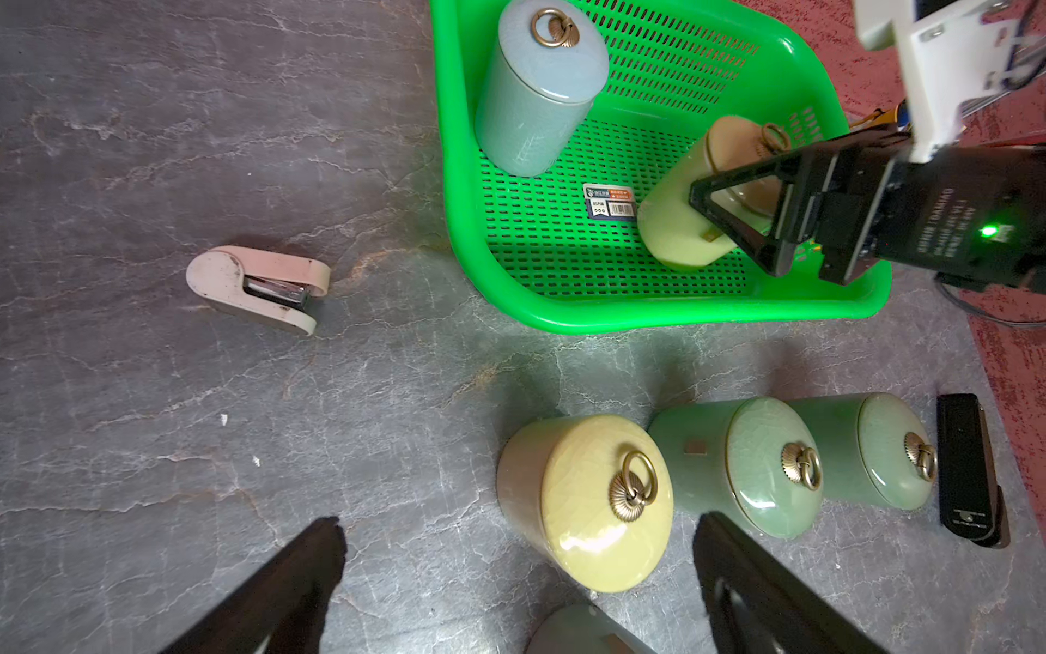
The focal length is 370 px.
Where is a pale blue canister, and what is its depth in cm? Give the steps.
Pixel: (549, 62)
Edges: (487, 75), (592, 101)
Span in pixels = √((592 − 487)² + (101 − 75)²) = 108 px
Actual span ≈ 7.4 cm
Distance from the camera = focal length × actual span ÷ span in pixels = 370 × 7.4 ÷ 108 = 25.4 cm
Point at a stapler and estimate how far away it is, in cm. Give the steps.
Pixel: (259, 284)
Edges: (245, 317), (266, 251)
Span in pixels = √((266 − 245)² + (317 − 251)²) = 69 px
Actual span ≈ 3.8 cm
Distance from the camera = focal length × actual span ÷ span in pixels = 370 × 3.8 ÷ 69 = 20.4 cm
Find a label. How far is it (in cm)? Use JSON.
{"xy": [608, 200], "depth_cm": 34.3}
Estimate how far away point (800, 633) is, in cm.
6.2
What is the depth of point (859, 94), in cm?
56.3
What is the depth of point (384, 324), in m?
0.254
